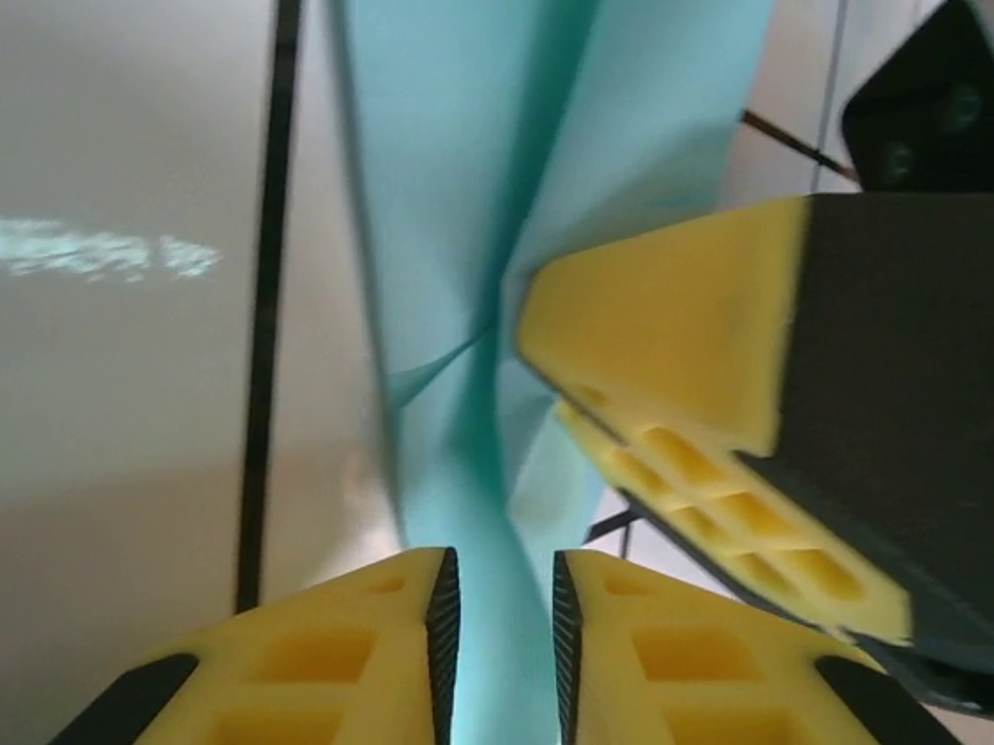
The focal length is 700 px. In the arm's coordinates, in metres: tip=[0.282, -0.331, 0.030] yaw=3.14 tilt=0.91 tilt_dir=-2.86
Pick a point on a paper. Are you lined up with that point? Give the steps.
Paper: pixel (500, 165)
Going straight down, the gripper lands at: (399, 531)
Error right in the image ≈ 0.023 m
Error up in the image ≈ 0.054 m
Image right, in the arm's axes = (cos(yaw), sin(yaw)) = (cos(3.14), sin(3.14)) = (-1.000, 0.002)
Image up, in the arm's axes = (-sin(yaw), cos(yaw)) = (-0.002, -1.000)
Move = error right · image right + error up · image up = 0.023 · (-1.000, 0.002) + 0.054 · (-0.002, -1.000) = (-0.023, -0.054) m
Goal = tip + move = (0.282, -0.331) + (-0.023, -0.054) = (0.259, -0.385) m
Distance to move = √((-0.023)² + (-0.054)²) = 0.059 m
Lined up (within 0.02 m)? 0.059 ≥ 0.02, so no
